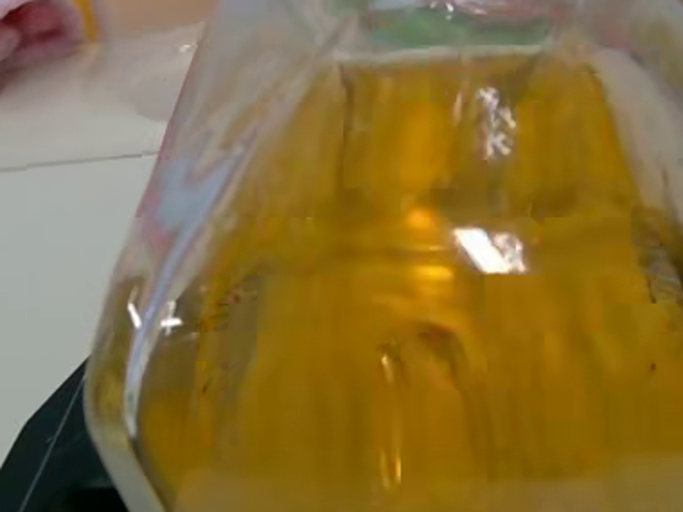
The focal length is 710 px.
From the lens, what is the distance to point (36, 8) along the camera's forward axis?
0.889ft

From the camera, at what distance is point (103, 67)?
11.92 inches

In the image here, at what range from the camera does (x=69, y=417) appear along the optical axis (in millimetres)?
65

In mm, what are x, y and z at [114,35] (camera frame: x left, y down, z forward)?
(81, -79, 248)

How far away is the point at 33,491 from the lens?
60 mm

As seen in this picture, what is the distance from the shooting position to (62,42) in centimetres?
29.3

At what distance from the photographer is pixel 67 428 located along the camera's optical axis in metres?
0.06

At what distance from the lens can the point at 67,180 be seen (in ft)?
0.84

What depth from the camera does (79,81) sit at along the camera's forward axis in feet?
0.98

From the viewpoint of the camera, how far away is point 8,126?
0.919 ft
